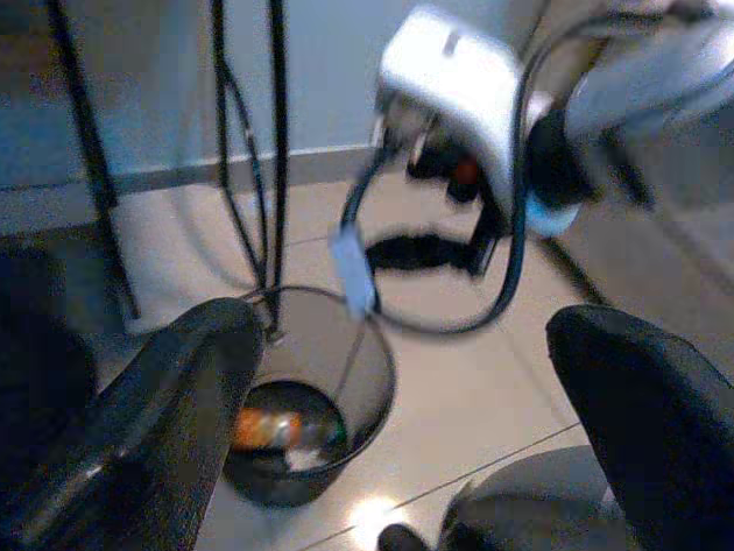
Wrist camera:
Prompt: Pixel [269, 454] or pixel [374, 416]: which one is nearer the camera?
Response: Pixel [374, 416]

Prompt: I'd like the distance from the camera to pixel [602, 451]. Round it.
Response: Approx. 8cm

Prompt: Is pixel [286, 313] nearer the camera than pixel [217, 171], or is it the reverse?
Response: Pixel [286, 313]

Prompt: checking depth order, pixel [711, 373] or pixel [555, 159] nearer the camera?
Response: Pixel [711, 373]

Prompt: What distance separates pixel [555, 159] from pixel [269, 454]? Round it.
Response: Approx. 66cm

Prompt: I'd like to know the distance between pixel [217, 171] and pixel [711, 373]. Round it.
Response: Approx. 99cm

